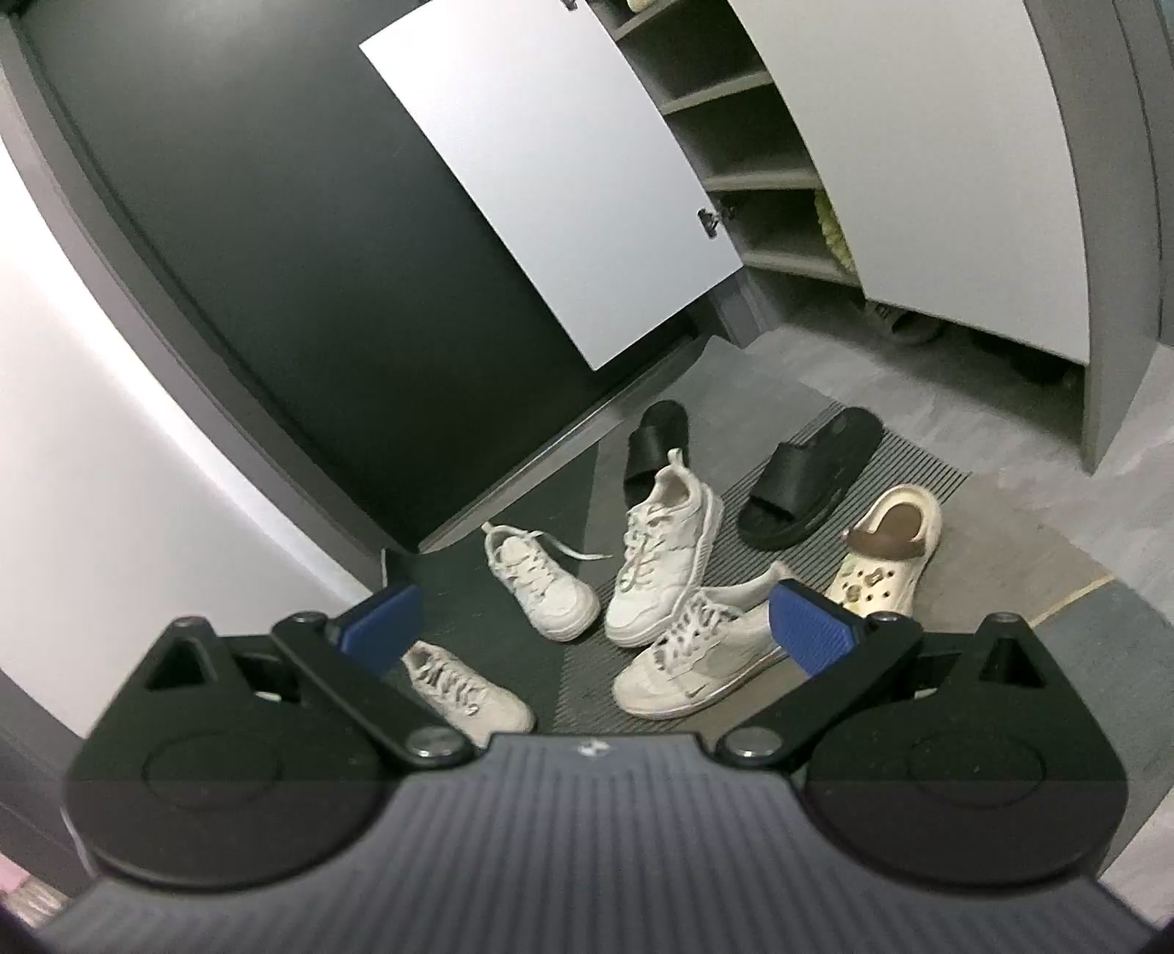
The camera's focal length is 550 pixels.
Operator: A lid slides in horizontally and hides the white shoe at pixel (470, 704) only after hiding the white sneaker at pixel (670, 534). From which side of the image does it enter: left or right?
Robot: Right.
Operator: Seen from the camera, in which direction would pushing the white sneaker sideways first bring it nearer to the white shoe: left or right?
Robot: Left.
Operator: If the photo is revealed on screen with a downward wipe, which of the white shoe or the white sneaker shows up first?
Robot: The white sneaker.
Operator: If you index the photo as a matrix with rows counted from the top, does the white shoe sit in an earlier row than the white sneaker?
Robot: No.
